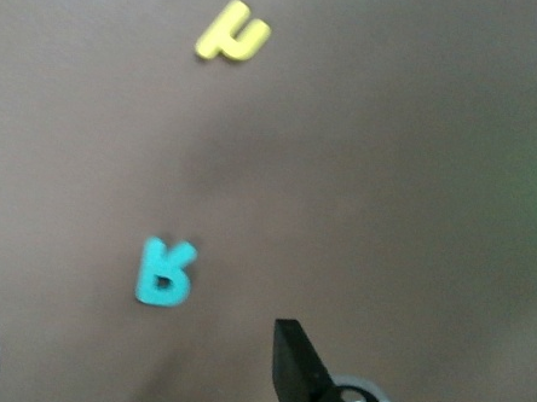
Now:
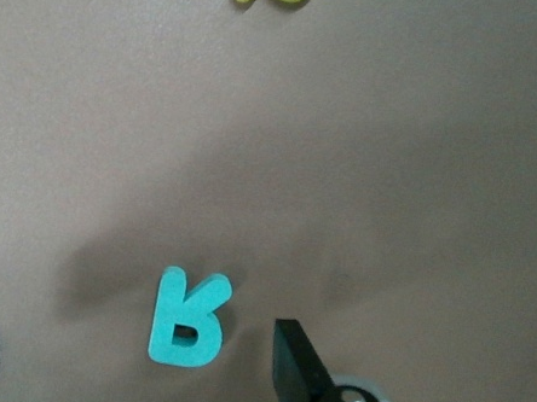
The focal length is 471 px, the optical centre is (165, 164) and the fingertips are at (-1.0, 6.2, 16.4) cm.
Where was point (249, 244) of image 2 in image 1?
[209, 219]
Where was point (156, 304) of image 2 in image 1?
[140, 262]
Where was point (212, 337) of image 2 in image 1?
[183, 284]
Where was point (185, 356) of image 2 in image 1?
[163, 298]
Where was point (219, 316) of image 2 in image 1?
[188, 270]
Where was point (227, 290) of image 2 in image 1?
[194, 252]
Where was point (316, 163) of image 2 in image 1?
[256, 165]
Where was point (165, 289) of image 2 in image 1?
[147, 252]
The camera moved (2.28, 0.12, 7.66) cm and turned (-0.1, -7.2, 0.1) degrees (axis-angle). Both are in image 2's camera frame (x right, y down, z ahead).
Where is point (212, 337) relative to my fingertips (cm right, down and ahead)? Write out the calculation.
In image 1: (183, 284)
Lens distortion: small
Without the rotation = (183, 284) rotated by (0.1, 7.2, -0.1) degrees = (243, 285)
Parallax in y = 285 - 337 = -52 px
Pixels from centre = 285 - 164 = 121 px
Depth = (focal length * move down - pixels from centre * move ahead) / parallax = (471 * 0.12 - 121 * 7.66) / (-52) = (56.52 - 926.86) / (-52) = -870.34 / (-52) = 16.7 cm
Right of the camera = (x - centre x) * depth / focal length = (212 - 165) * 16.7 / 471 = 1.7 cm
Down from the camera = (y - centre y) * depth / focal length = (337 - 164) * 16.7 / 471 = 6.1 cm
From the fingertips = (right, down, depth) - fingertips = (1.7, 6.1, 16.7) - (-1.0, 6.2, 16.4) = (2.7, -0.1, 0.3) cm
Would closing now pinch that exact spot? maybe
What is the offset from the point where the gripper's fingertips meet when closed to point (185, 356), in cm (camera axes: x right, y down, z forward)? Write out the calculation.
In image 1: (163, 298)
Lens distortion: small
Without the rotation = (163, 298) rotated by (0.1, 7.2, -0.1) degrees = (223, 298)
Parallax in y = 298 - 356 = -58 px
Pixels from centre = 298 - 164 = 134 px
Depth = (focal length * move down - pixels from centre * move ahead) / parallax = (471 * 0.12 - 134 * 7.66) / (-58) = (56.52 - 1026.44) / (-58) = -969.92 / (-58) = 16.7 cm
Right of the camera = (x - centre x) * depth / focal length = (185 - 165) * 16.7 / 471 = 0.7 cm
Down from the camera = (y - centre y) * depth / focal length = (356 - 164) * 16.7 / 471 = 6.8 cm
From the fingertips = (right, down, depth) - fingertips = (0.7, 6.8, 16.7) - (-1.0, 6.2, 16.4) = (1.7, 0.6, 0.3) cm
Would closing now pinch that exact spot? yes
